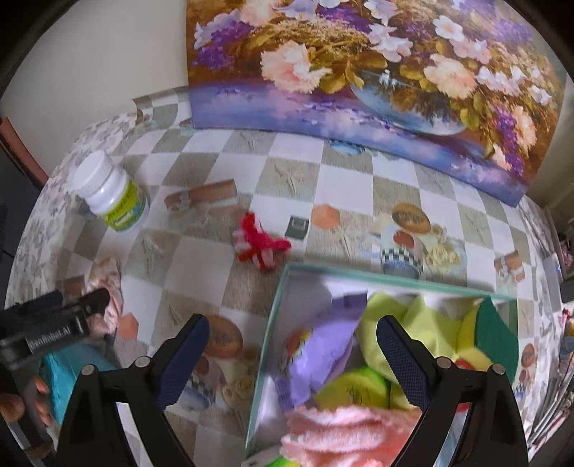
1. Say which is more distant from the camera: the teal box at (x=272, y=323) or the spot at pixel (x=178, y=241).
the spot at pixel (x=178, y=241)
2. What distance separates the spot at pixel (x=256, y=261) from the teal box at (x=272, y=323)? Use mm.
about 58 mm
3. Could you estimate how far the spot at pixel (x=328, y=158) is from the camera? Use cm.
about 25.7 cm
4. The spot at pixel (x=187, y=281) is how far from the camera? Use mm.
about 200 mm
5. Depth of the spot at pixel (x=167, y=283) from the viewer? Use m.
about 0.198 m
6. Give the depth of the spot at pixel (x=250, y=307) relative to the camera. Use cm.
about 19.2 cm
